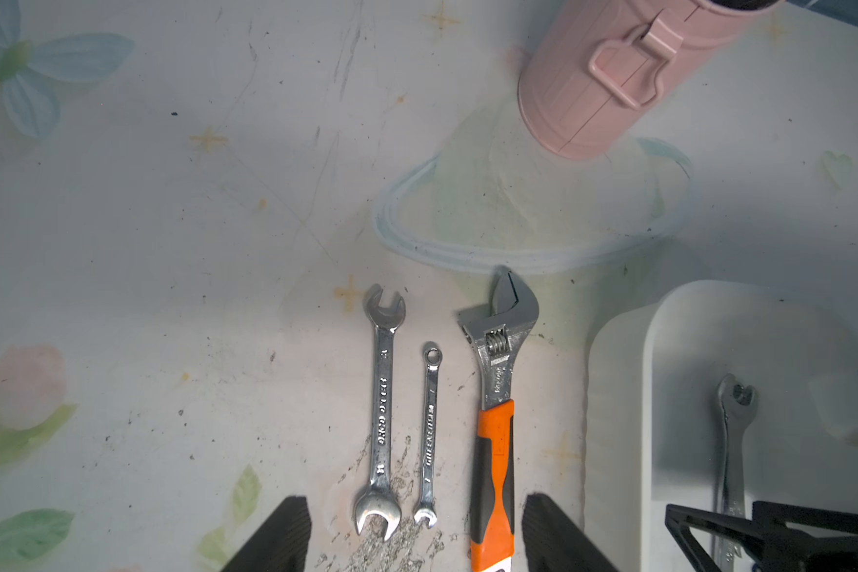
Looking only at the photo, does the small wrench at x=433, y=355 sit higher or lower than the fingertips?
higher

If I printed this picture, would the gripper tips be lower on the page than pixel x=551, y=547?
no

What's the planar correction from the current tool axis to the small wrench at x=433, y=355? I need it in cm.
right: 1.1 centimeters / down: 4.3 centimeters

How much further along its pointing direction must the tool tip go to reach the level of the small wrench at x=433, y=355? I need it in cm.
approx. 12.8 centimeters

